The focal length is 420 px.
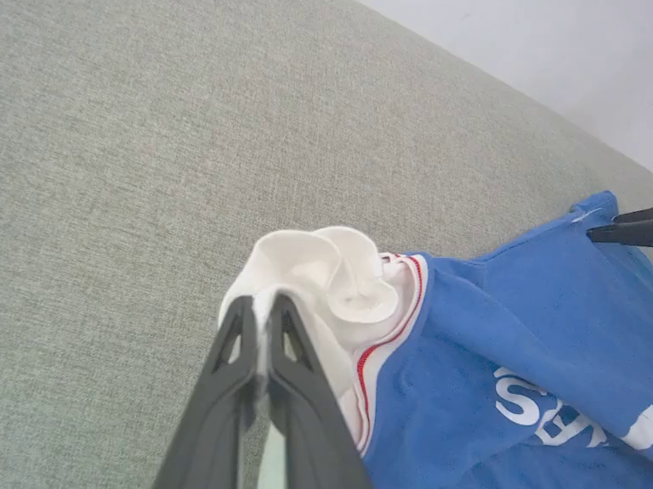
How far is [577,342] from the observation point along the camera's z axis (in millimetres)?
269

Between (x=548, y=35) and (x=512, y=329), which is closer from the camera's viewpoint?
(x=512, y=329)

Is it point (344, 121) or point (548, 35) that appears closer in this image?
point (344, 121)

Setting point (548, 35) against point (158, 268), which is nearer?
point (158, 268)

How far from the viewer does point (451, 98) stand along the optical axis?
0.355m

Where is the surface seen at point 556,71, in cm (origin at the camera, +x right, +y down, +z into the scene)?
(33.2, -25.2, 64.3)

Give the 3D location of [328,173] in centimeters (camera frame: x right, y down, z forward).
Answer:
(0.1, -4.0, 24.1)

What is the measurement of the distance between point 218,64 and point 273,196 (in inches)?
3.78

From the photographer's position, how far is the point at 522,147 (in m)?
0.362

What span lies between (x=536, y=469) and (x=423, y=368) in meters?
0.085

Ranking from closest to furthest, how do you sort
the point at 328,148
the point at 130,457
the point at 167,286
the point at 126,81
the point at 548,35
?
1. the point at 130,457
2. the point at 167,286
3. the point at 126,81
4. the point at 328,148
5. the point at 548,35

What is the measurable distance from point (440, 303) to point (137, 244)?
14.4 centimetres

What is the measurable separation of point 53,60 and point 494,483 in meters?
0.305

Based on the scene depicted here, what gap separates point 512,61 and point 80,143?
629 millimetres

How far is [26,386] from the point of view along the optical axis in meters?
0.137

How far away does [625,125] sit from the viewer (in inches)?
27.98

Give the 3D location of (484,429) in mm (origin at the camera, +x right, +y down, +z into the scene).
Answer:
(77, 92, 215)

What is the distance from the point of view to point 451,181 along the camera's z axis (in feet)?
0.956

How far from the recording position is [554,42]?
0.604m

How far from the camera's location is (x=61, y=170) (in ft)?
0.555

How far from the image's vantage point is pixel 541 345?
0.220 metres

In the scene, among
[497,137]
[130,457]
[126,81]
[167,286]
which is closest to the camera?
[130,457]
